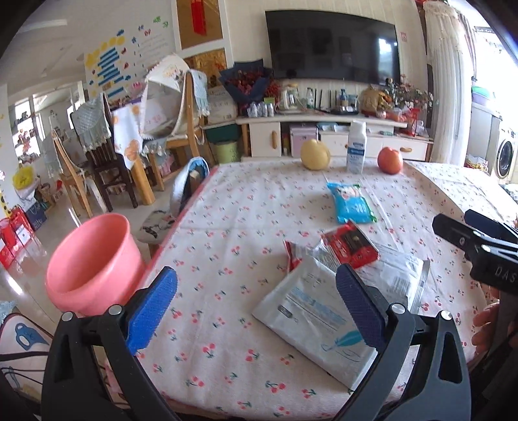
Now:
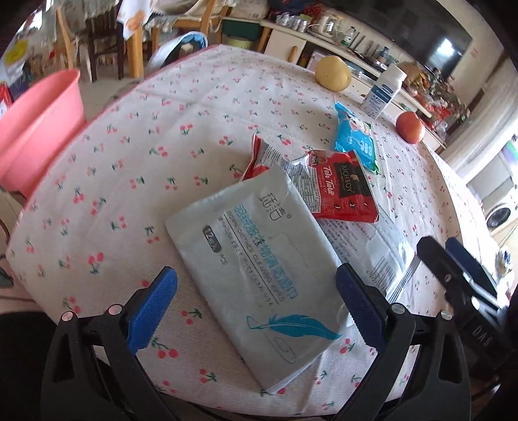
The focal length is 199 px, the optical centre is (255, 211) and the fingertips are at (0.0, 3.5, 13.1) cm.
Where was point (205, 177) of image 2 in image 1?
[265, 279]
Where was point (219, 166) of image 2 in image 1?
[270, 269]
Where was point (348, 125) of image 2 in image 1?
[341, 198]
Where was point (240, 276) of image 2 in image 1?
[309, 324]
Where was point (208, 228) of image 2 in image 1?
[280, 306]
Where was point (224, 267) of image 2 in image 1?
[298, 324]
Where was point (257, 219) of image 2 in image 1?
[306, 290]
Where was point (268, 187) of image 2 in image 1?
[306, 270]
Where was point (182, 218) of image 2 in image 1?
[262, 307]
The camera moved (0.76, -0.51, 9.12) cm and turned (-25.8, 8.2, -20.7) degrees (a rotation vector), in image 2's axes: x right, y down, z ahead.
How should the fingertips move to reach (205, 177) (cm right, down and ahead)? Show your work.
Same point in image 1: (265, 279)
Lens distortion: small
With the camera's turn undone = (265, 279) rotated by (25.8, -8.2, 20.7) degrees = (229, 183)
Disparity in x = 229 − 205 = 24 px
Pixels from centre = 229 − 255 = -26 px
Depth = (focal length × move right − pixels from centre × move ahead) ÷ disparity = (199 × 0.76 − (-26) × 9.12) ÷ 24 = (151.24 − (-237.12)) ÷ 24 = 388.36 ÷ 24 = 16.2 cm
Right of the camera = (x − centre x) × depth ÷ focal length = (205 − 255) × 16.2 ÷ 199 = -4.1 cm
Down from the camera = (y − centre y) × depth ÷ focal length = (177 − 211) × 16.2 ÷ 199 = -2.8 cm
From the fingertips = (right, down, depth) − fingertips = (-4.1, -2.8, 16.2) − (0.0, 3.5, 13.1) = (-4.1, -6.3, 3.1) cm
Between the fingers? no
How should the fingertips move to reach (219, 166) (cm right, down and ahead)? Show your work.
Same point in image 1: (270, 269)
Lens distortion: small
With the camera's turn undone = (270, 269) rotated by (25.8, -8.2, 20.7) degrees = (237, 176)
Disparity in x = 237 − 219 = 18 px
Pixels from centre = 237 − 255 = -18 px
Depth = (focal length × move right − pixels from centre × move ahead) ÷ disparity = (199 × 0.76 − (-18) × 9.12) ÷ 18 = (151.24 − (-164.16)) ÷ 18 = 315.4 ÷ 18 = 17.5 cm
Right of the camera ≈ -3.3 cm
Down from the camera ≈ -4.1 cm
From the fingertips = (right, down, depth) − fingertips = (-3.3, -4.1, 17.5) − (0.0, 3.5, 13.1) = (-3.3, -7.6, 4.4) cm
Between the fingers? no
